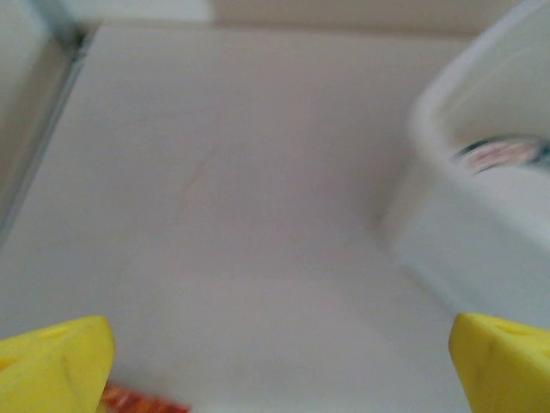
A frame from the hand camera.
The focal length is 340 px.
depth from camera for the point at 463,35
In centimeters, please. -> I'd estimate 49.3 centimeters.
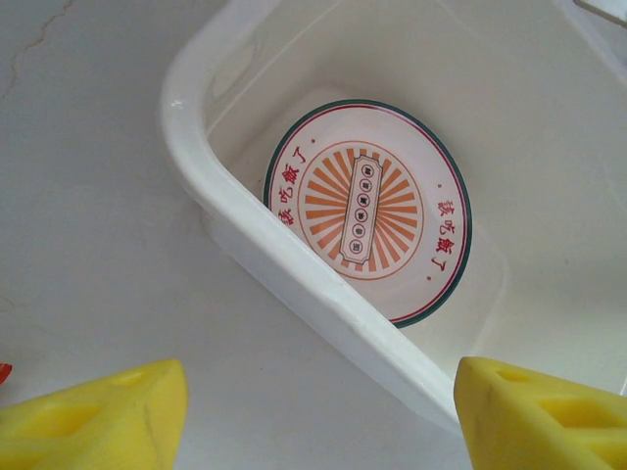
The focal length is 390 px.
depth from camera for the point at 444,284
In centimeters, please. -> I'd estimate 30.7 centimeters.
